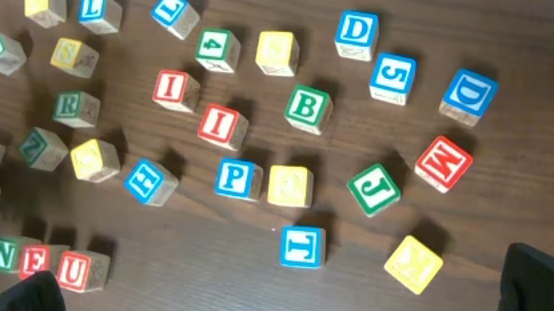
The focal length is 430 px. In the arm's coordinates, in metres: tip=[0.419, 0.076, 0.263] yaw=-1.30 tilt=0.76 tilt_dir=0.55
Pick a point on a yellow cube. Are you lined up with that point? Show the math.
Yellow cube: pixel (414, 264)
Going straight down, the gripper lands at: (355, 276)
Gap right in the image ≈ 0.044 m
Gap up in the image ≈ 0.009 m
Image right, in the arm's axes = (cos(yaw), sin(yaw)) = (cos(-1.30), sin(-1.30)) = (0.267, -0.964)
Image up, in the arm's axes = (-sin(yaw), cos(yaw)) = (0.964, 0.267)
Move = gap right · image right + gap up · image up = 0.044 · (0.267, -0.964) + 0.009 · (0.964, 0.267) = (0.020, -0.040) m
Target = tip + move = (0.419, 0.076) + (0.020, -0.040) = (0.439, 0.036) m
Length of the move = √(0.020² + (-0.040)²) = 0.045 m
Lined up (within 0.02 m)? 0.045 ≥ 0.02, so no
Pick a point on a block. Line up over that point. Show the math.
Block: pixel (467, 96)
Going straight down, the gripper lands at: (355, 276)
Gap right in the image ≈ 0.092 m
Gap up in the image ≈ 0.128 m
Image right, in the arm's axes = (cos(yaw), sin(yaw)) = (cos(-1.30), sin(-1.30)) = (0.267, -0.964)
Image up, in the arm's axes = (-sin(yaw), cos(yaw)) = (0.964, 0.267)
Move = gap right · image right + gap up · image up = 0.092 · (0.267, -0.964) + 0.128 · (0.964, 0.267) = (0.148, -0.055) m
Target = tip + move = (0.419, 0.076) + (0.148, -0.055) = (0.567, 0.021) m
Length of the move = √(0.148² + (-0.055)²) = 0.158 m
Lined up already (within 0.02 m)? 0.158 ≥ 0.02, so no
